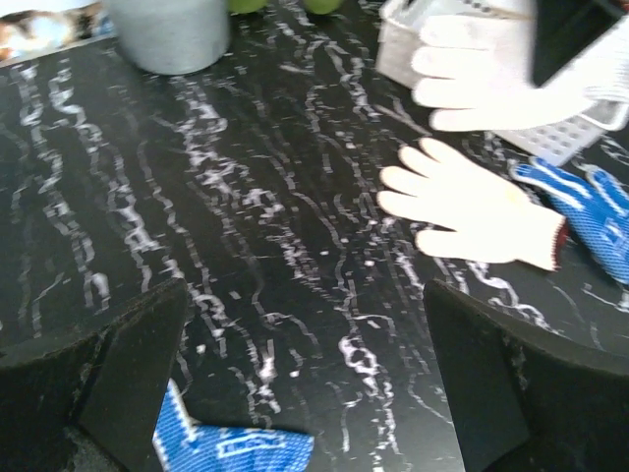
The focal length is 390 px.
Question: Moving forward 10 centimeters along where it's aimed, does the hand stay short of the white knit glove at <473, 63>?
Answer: Yes

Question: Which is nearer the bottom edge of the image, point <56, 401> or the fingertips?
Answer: Point <56, 401> is closer to the bottom edge than the fingertips.

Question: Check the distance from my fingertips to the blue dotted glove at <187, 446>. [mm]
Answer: Looks like 242 millimeters.

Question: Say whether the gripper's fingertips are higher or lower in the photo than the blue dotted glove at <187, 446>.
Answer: In the photo, the gripper's fingertips appear higher than the blue dotted glove at <187, 446>.

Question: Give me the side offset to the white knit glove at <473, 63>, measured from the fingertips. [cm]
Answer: It's 15.0 centimeters to the right.

